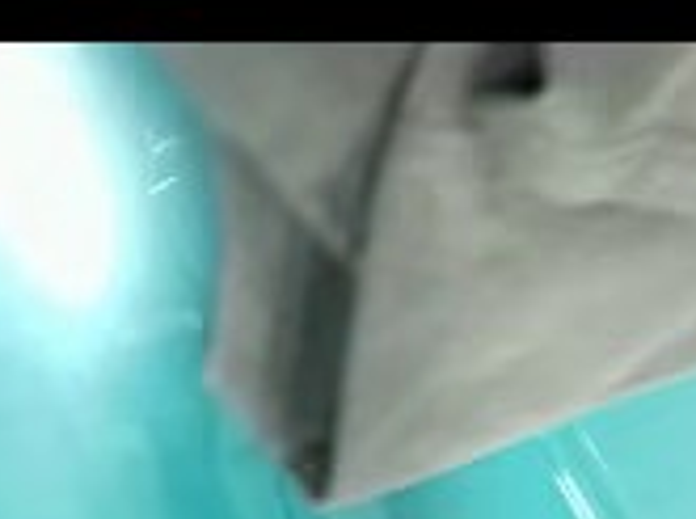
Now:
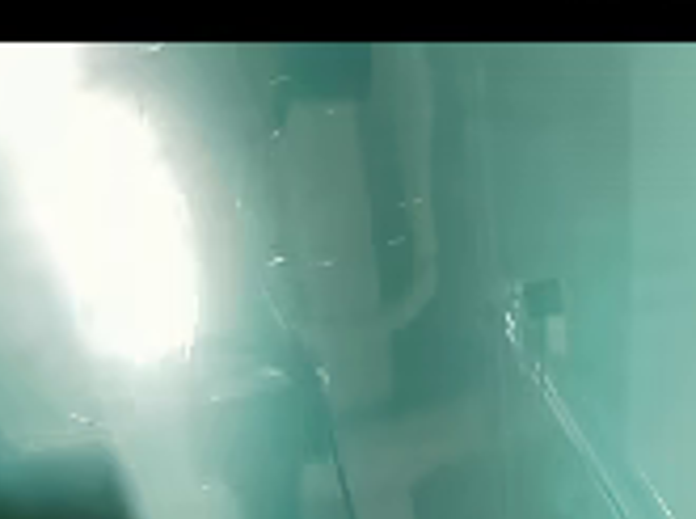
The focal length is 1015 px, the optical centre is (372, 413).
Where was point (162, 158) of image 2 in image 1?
out of view
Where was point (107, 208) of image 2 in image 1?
out of view
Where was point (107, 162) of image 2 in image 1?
out of view
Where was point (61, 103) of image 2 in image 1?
out of view
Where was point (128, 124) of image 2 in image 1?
out of view
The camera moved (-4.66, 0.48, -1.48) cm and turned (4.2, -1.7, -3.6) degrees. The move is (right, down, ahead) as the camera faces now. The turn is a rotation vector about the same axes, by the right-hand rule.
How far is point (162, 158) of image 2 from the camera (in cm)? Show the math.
In image 1: out of view, so can't triangulate
Estimated depth ≈ 26.7 cm
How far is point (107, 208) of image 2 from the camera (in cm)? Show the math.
In image 1: out of view, so can't triangulate
Estimated depth ≈ 27.2 cm
